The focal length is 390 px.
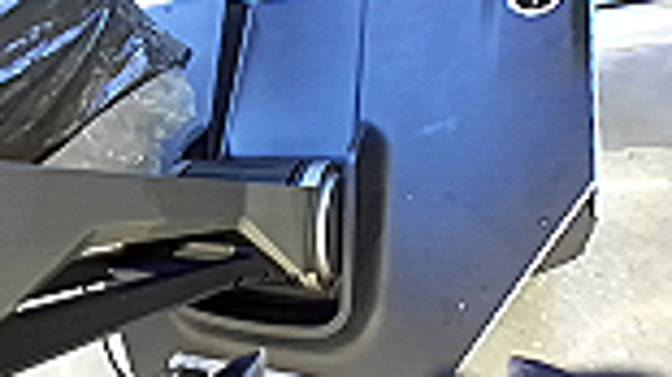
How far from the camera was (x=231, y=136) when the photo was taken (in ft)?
1.654

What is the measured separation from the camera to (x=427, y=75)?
0.406m

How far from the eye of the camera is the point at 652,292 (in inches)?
23.21

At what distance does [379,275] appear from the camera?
38.3cm

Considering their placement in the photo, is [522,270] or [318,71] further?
[318,71]

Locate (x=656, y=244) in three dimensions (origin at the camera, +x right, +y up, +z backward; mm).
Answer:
(486, -86, -592)

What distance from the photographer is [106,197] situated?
6.25 inches

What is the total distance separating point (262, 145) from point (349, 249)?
0.622 feet

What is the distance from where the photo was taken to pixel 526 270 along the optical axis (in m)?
0.355

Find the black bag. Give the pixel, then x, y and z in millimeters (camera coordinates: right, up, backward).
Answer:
(67,54), at (-162, 81, -235)

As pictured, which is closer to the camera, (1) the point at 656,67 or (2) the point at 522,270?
(2) the point at 522,270

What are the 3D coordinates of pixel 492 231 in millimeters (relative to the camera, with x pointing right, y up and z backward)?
(146, -41, -366)

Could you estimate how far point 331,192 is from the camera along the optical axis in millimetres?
350

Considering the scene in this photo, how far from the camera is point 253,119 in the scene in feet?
1.628

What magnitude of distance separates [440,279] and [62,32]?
346mm

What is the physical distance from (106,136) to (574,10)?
42.1 cm

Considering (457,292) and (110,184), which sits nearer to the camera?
(110,184)

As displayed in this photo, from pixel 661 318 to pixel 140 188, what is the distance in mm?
729
